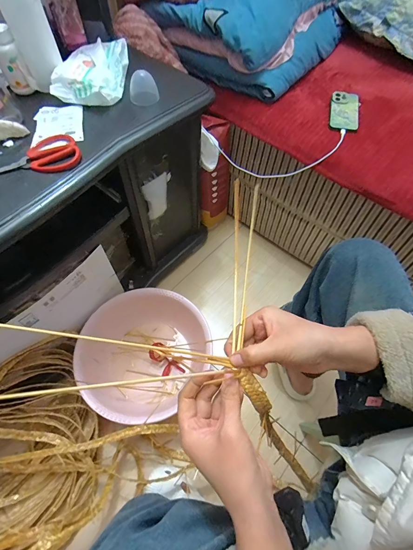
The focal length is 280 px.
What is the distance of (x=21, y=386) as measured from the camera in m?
0.690

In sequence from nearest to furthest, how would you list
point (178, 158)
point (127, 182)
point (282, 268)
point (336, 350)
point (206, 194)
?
point (336, 350)
point (127, 182)
point (178, 158)
point (206, 194)
point (282, 268)

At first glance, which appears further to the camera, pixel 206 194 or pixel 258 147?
pixel 206 194

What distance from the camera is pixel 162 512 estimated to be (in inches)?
13.82

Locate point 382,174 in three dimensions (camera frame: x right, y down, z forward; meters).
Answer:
(0.441, -0.252, 0.712)

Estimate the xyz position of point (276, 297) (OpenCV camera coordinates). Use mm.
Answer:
(248, 80, 1007)

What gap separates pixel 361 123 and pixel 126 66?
0.617 meters

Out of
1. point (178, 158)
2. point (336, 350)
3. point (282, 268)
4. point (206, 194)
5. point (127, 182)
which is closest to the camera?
point (336, 350)

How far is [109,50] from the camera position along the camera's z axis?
0.627 meters

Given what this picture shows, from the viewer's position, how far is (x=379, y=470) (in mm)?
330

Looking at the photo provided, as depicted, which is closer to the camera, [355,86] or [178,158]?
[178,158]

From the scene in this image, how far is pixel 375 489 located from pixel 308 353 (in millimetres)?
167

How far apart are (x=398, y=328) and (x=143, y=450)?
69.1 cm

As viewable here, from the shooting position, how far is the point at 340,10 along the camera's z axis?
966 mm

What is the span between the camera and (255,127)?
0.784 meters

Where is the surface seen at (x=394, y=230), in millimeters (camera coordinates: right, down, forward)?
(487, -117, 738)

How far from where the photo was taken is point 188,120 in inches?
26.10

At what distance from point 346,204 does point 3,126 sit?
0.780 metres

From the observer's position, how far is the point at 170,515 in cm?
33.0

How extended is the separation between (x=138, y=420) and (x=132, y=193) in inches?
21.19

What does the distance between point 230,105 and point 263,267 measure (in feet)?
1.719

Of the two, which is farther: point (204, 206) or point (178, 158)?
point (204, 206)

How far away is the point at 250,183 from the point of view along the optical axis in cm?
95.8
